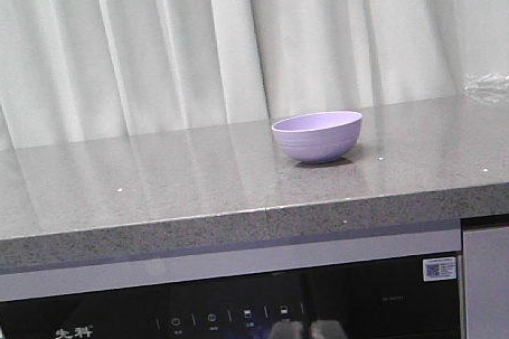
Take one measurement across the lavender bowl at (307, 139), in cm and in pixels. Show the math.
Physical span ≈ 11.5 cm
Opposite edges: (278, 143), (359, 133)
Span in the image = √((359 - 278)² + (143 - 133)²) = 82 px
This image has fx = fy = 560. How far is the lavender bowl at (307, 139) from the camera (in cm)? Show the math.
Distance from the camera = focal length × physical span / span in the image = 560 × 11.5 / 82 = 78.5 cm
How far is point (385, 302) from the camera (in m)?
0.71
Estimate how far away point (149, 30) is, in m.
1.22
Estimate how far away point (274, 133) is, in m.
0.80
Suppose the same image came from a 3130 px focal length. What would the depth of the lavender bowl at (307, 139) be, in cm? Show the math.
Distance from the camera = focal length × physical span / span in the image = 3130 × 11.5 / 82 = 439.0 cm
